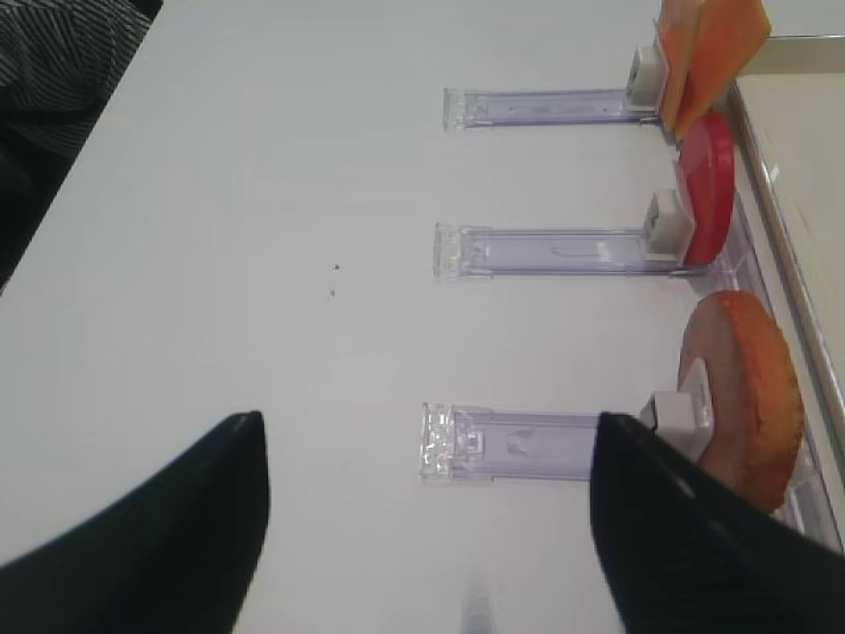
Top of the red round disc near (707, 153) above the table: 74 mm
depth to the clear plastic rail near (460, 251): 406 mm
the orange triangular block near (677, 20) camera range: 408 mm
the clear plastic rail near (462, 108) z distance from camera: 485 mm
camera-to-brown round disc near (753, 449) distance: 230 mm
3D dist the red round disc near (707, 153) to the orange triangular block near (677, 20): 117 mm
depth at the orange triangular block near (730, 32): 367 mm
